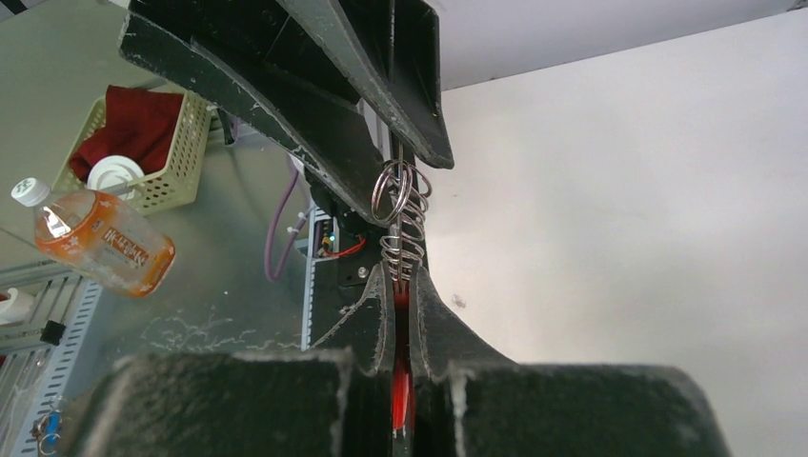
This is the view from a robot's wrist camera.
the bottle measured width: 9.7 centimeters
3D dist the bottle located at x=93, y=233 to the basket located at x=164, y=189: 17.1 centimeters
